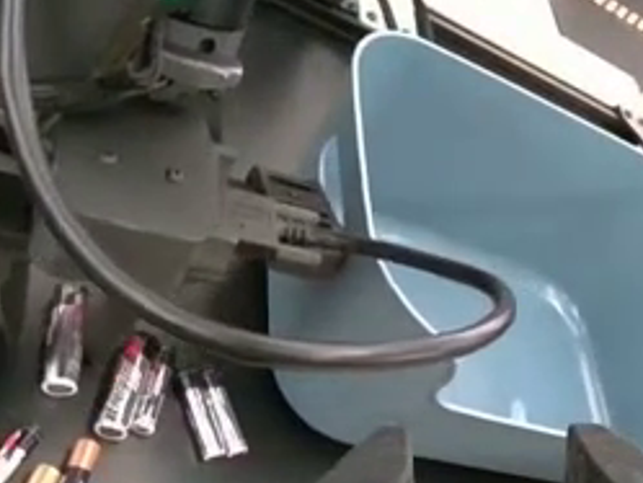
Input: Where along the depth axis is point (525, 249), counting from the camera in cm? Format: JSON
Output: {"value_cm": 54.6}
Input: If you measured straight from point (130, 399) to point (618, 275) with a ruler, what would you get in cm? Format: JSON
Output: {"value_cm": 32.7}
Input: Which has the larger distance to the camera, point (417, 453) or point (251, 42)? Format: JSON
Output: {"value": "point (251, 42)"}
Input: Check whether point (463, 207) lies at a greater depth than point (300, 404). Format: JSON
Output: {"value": true}
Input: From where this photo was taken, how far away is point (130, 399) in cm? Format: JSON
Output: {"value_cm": 35.9}
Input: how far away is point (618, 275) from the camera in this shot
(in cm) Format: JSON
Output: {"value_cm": 53.1}
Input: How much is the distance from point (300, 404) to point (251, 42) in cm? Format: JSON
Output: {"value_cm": 27.2}
